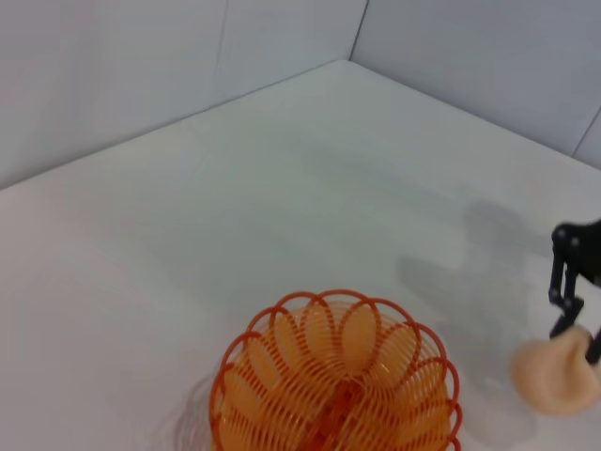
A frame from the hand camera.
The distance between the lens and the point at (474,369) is 439 mm.
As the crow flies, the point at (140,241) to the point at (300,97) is 390 mm.
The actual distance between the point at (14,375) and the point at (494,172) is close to 605 mm.
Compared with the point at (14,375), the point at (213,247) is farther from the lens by 138 mm.
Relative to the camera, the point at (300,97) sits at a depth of 771 mm.
